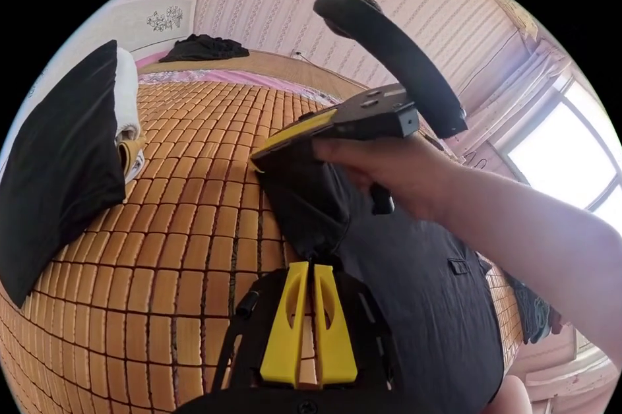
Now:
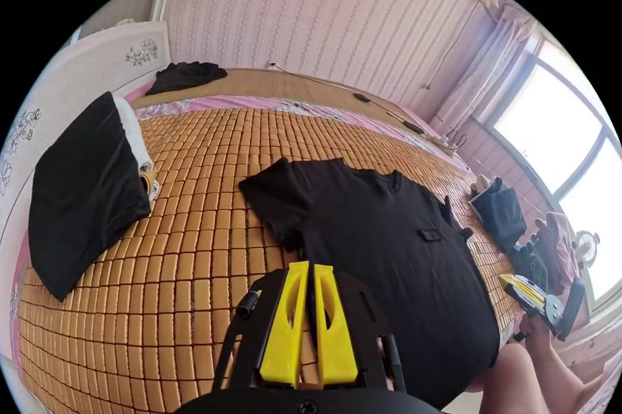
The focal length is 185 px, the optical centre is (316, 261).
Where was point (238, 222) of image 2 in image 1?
[247, 228]
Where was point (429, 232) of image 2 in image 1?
[458, 264]
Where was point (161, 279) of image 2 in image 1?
[129, 306]
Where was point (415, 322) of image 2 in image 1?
[443, 370]
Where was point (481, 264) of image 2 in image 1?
[496, 298]
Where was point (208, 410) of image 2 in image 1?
on the gripper
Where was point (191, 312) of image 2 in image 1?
[173, 363]
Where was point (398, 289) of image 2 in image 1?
[431, 333]
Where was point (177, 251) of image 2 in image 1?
[155, 263]
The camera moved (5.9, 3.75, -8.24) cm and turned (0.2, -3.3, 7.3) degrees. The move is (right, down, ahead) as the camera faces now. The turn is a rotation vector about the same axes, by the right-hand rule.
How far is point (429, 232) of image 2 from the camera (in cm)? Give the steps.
Match in image 1: (458, 264)
Lens distortion: too large to triangulate
Estimated depth ≈ 42.9 cm
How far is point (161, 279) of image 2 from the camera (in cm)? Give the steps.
Match in image 1: (129, 306)
Lens distortion: too large to triangulate
Estimated depth ≈ 20.7 cm
